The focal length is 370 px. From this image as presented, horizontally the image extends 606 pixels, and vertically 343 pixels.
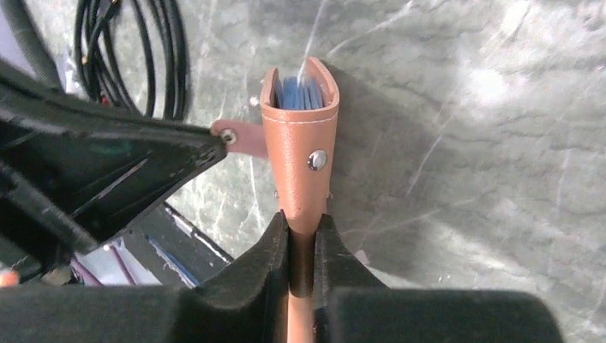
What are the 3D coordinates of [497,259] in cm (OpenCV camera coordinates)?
(7.4, 3.4, 13.7)

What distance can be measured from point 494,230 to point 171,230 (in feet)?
1.043

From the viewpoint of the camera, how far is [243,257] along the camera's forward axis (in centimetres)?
9.7

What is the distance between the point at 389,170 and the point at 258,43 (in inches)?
3.90

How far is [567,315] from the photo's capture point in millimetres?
124

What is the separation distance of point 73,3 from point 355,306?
46.2 cm

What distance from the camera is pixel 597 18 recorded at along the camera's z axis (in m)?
0.097

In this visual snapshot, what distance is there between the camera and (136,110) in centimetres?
34.4

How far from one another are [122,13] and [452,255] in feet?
1.014

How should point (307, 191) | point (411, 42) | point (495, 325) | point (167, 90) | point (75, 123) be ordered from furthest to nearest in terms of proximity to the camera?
point (167, 90) → point (75, 123) → point (411, 42) → point (307, 191) → point (495, 325)

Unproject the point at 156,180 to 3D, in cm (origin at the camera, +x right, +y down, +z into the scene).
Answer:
(-7.6, 0.5, 19.7)

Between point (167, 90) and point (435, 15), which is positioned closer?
point (435, 15)

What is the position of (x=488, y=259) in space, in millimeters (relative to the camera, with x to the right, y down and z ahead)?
(72, 34, 140)

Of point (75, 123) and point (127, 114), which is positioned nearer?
point (75, 123)

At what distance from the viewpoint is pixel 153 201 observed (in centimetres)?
19.9

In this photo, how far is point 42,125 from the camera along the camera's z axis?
0.152 meters

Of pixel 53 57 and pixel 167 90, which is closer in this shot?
pixel 167 90

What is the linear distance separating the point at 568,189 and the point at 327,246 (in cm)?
8.0

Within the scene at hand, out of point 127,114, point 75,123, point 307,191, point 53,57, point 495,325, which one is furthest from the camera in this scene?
point 53,57

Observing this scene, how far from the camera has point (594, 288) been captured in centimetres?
11.6

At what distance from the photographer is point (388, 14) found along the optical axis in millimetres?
141

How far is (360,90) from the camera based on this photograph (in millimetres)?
160
